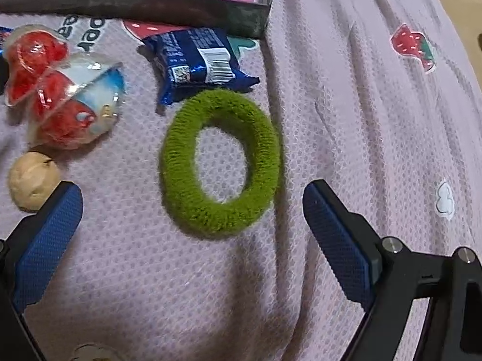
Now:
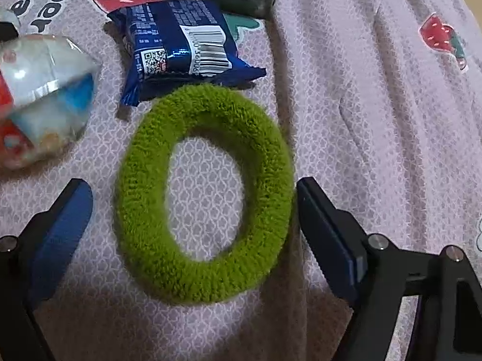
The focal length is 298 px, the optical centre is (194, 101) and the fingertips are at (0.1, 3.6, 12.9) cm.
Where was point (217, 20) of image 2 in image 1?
[223, 43]
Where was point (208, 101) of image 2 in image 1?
[220, 100]
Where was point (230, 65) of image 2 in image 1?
[234, 76]
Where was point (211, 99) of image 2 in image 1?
[222, 99]
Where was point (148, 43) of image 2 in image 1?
[176, 62]
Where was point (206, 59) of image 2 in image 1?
[217, 72]
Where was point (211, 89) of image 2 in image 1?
[222, 92]
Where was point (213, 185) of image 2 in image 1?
[225, 157]
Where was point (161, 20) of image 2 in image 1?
[184, 45]
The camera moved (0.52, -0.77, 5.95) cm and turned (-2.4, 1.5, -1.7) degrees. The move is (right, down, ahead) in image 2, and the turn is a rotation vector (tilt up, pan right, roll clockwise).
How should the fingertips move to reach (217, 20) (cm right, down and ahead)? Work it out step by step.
Same point in image 1: (223, 43)
Lens distortion: too large to triangulate
Depth by eye ≈ 15.6 cm
Right of the camera ≈ 1.2 cm
Down from the camera ≈ -4.4 cm
Offset = (right, down, depth) − fingertips = (1.2, -4.4, 15.6) − (0.1, 3.6, 12.9) = (1.1, -8.0, 2.7) cm
If I closed now, would that point be between the fingertips? no
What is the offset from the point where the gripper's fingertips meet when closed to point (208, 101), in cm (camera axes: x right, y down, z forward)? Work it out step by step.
Same point in image 1: (220, 100)
Lens distortion: small
Corrected for the turn = (220, 100) rotated by (2.4, -1.5, 1.7) degrees = (212, 88)
Disparity in y = 88 − 101 = -13 px
Pixels from centre = 88 − 101 = -13 px
Depth = (focal length × move down − pixels from centre × move ahead) / disparity = (298 × (-0.77) − (-13) × 5.95) / (-13) = (-229.46 − (-77.35)) / (-13) = -152.11 / (-13) = 11.7 cm
Right of the camera = (x − centre x) × depth / focal length = (208 − 194) × 11.7 / 298 = 0.5 cm
Down from the camera = (y − centre y) × depth / focal length = (101 − 101) × 11.7 / 298 = 0.0 cm
Offset = (right, down, depth) − fingertips = (0.5, 0.0, 11.7) − (0.1, 3.6, 12.9) = (0.4, -3.6, -1.2) cm
If I closed now, would that point be between the fingertips? no
